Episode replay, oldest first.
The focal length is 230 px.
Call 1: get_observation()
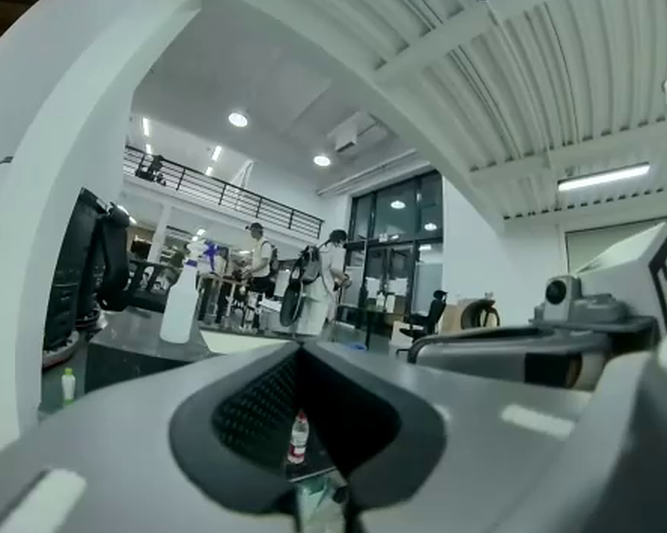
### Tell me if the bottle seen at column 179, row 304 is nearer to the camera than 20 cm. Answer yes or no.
No

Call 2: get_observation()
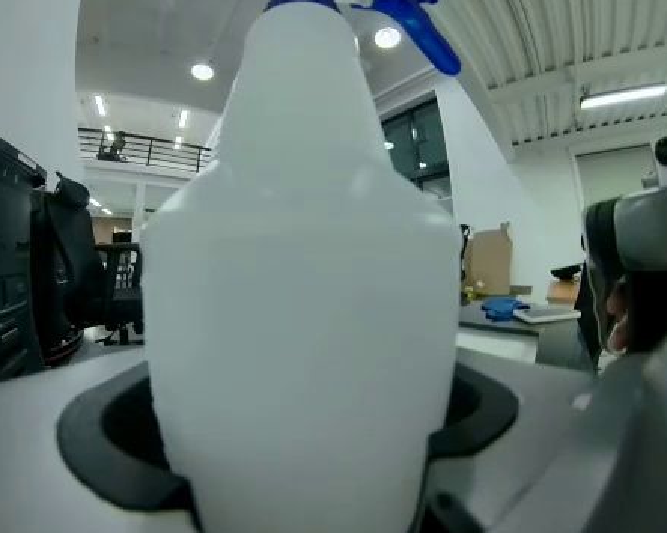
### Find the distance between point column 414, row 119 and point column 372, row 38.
207 cm

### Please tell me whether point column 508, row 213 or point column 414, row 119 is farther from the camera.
Point column 414, row 119

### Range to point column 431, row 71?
349 cm

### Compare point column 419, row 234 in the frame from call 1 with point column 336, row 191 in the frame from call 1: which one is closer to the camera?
Point column 419, row 234 in the frame from call 1

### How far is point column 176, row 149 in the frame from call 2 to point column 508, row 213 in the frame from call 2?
685 cm

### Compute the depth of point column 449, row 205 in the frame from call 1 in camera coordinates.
445 cm

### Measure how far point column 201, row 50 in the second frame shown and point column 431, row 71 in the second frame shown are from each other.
477 cm

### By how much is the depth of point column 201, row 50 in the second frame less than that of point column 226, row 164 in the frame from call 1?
343 cm

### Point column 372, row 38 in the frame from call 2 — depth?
317 cm

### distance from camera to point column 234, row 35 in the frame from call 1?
267 cm

